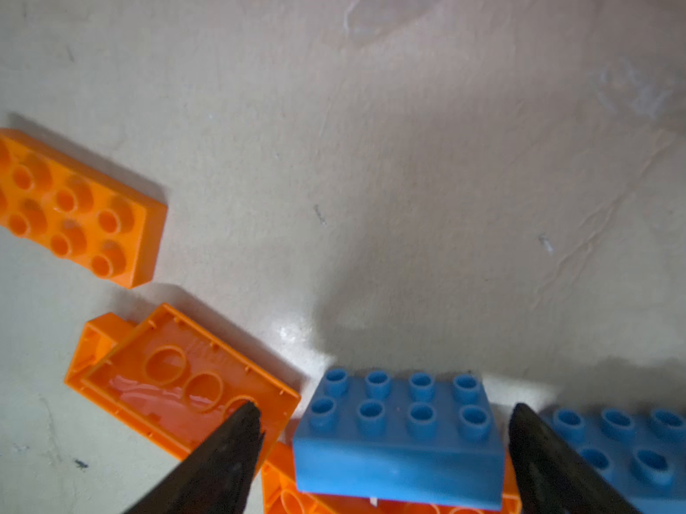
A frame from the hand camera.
Question: For a person standing where the camera is and facing the same way, which hand, right or left, is farther from the orange brick at 60,205?
Answer: right

Question: To get the orange brick at 60,205 out of the picture by the shortest sideways route, do I slide it left or right?
Answer: left

